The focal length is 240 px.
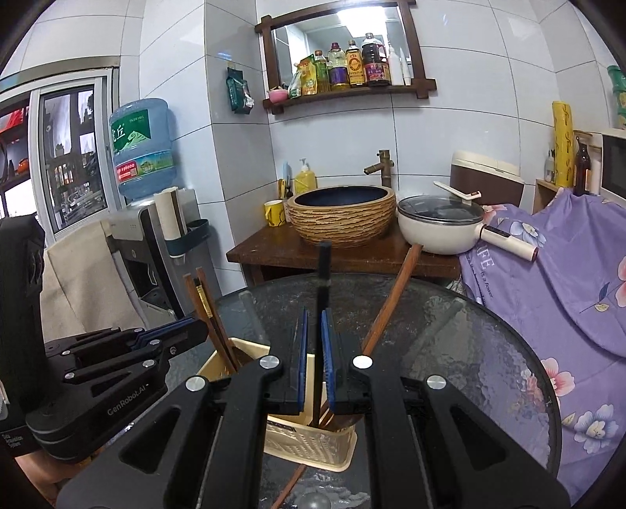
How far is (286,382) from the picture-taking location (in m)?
0.068

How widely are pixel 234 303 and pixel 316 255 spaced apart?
0.966ft

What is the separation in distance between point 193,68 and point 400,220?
0.946 meters

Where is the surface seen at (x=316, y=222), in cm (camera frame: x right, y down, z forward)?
(1.0, -9.1, 72.0)

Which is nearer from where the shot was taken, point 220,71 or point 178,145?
point 220,71

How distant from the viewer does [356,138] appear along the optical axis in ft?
3.148

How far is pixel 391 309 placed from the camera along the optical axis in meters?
0.162

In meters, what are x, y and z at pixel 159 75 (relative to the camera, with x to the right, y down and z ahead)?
(-0.695, -0.799, 0.691)

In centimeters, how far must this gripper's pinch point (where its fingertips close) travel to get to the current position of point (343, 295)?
42.4

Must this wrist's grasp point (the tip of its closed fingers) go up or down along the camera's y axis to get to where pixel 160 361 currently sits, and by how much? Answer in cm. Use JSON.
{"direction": "down", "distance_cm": 2.0}

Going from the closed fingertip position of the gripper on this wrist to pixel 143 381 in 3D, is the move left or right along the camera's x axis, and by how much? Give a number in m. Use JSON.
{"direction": "left", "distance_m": 0.077}

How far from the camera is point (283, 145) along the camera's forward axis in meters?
1.088

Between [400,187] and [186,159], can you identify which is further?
[400,187]

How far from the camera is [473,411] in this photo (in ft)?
0.148

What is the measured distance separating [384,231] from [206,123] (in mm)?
750

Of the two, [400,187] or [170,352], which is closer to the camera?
[170,352]

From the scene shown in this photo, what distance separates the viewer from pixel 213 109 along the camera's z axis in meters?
0.716

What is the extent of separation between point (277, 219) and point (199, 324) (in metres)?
0.936

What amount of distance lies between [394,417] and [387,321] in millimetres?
118

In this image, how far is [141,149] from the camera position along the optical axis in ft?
2.110

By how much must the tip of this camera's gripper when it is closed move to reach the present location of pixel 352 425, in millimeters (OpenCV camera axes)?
(26, 84, 5)

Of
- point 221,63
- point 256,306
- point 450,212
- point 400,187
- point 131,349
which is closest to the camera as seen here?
point 131,349

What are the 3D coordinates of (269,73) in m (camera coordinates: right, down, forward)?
(-0.209, -0.862, 0.912)

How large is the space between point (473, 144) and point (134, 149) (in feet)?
4.360

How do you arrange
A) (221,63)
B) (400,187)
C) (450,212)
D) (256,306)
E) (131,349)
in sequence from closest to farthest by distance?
(131,349) < (256,306) < (450,212) < (221,63) < (400,187)

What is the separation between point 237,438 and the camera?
44 millimetres

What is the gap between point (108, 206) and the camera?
2.564 ft
